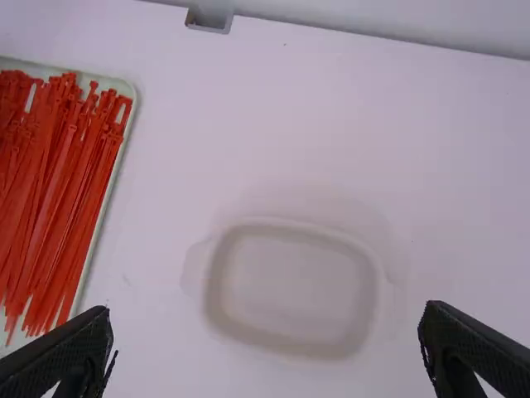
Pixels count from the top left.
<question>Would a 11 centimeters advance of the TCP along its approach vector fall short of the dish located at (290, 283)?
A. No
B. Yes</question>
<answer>B</answer>
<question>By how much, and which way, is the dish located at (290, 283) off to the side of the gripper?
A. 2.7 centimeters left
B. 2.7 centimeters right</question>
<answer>B</answer>
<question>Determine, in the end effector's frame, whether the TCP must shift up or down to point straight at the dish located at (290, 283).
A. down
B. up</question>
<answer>A</answer>
